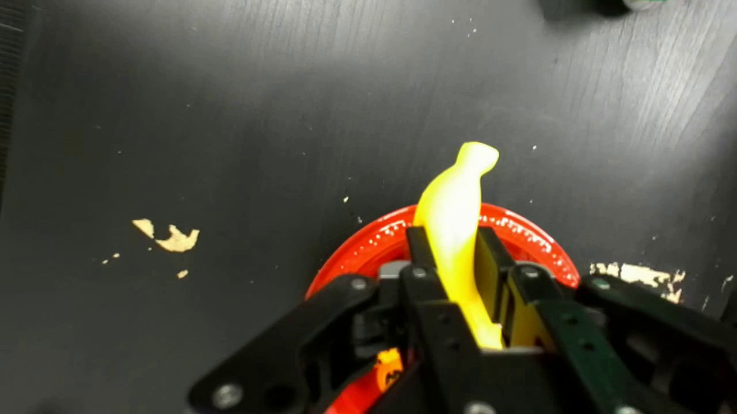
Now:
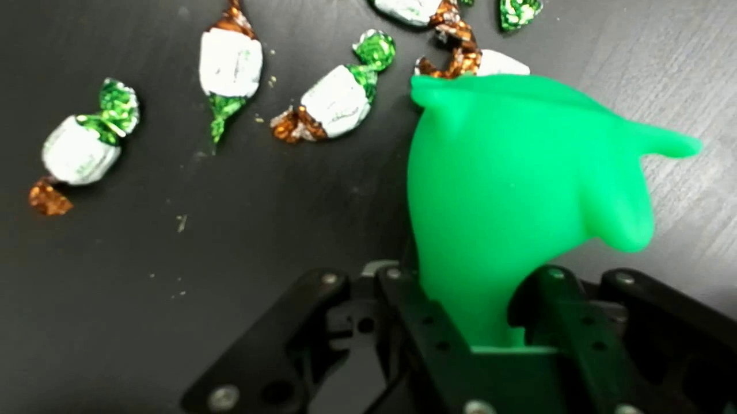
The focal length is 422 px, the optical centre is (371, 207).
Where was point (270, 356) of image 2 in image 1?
on the gripper
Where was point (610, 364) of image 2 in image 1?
on the gripper
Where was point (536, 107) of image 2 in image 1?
out of view
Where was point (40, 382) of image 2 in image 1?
[389, 135]
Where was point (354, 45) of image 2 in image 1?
out of view
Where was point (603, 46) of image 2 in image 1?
out of view
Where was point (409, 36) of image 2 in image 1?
out of view
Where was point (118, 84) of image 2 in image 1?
out of view
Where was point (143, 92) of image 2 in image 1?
out of view
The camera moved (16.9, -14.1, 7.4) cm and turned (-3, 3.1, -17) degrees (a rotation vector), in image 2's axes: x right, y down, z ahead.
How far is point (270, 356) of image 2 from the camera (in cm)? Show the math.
Same point in image 1: it moves with the camera, so can't triangulate
Depth ~ 9.1 cm
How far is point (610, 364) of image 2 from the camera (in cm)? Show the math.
Same point in image 1: it moves with the camera, so can't triangulate
Depth ~ 8.2 cm
